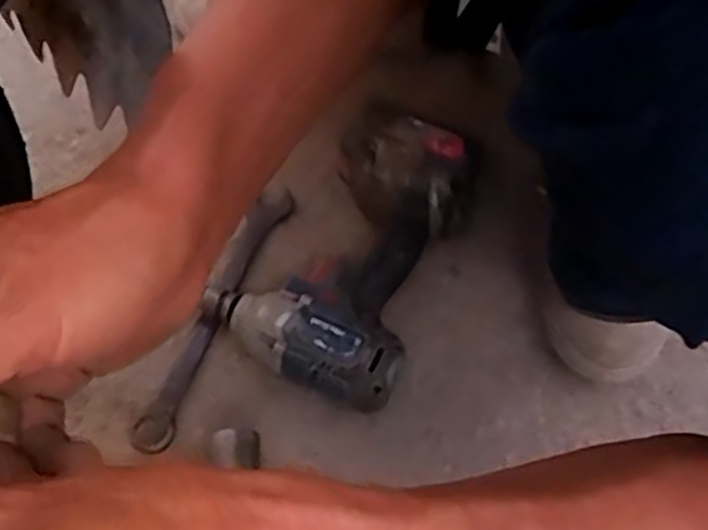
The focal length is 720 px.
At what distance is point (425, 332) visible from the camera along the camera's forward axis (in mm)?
559

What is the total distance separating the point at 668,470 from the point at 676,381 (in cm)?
32.2

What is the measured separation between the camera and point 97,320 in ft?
0.716

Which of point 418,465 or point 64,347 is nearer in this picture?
point 64,347

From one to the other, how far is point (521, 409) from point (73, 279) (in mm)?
398

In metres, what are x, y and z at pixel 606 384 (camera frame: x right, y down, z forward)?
(0.190, 0.090, 0.539)

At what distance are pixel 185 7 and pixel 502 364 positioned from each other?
459 millimetres

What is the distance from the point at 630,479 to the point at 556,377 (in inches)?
11.83

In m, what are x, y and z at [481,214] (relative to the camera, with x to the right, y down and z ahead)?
(0.111, -0.044, 0.623)

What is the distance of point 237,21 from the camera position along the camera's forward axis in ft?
0.960

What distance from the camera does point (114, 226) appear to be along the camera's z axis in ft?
0.752

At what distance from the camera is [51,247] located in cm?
21.9

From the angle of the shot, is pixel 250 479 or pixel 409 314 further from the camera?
pixel 409 314

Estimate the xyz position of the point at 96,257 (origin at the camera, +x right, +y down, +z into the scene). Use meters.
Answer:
(-0.080, -0.002, 0.223)

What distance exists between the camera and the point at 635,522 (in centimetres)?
23.9

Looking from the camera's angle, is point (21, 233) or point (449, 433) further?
point (449, 433)

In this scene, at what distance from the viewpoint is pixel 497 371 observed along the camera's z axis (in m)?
0.558

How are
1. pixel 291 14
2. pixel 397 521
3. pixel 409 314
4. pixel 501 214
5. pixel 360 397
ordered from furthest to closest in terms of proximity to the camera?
pixel 501 214 → pixel 409 314 → pixel 360 397 → pixel 291 14 → pixel 397 521

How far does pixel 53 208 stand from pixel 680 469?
23.4 centimetres

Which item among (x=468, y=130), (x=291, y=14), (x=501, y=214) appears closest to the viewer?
(x=291, y=14)

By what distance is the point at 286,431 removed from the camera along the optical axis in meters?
0.520

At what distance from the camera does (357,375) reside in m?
0.500

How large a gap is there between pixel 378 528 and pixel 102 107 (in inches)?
9.37
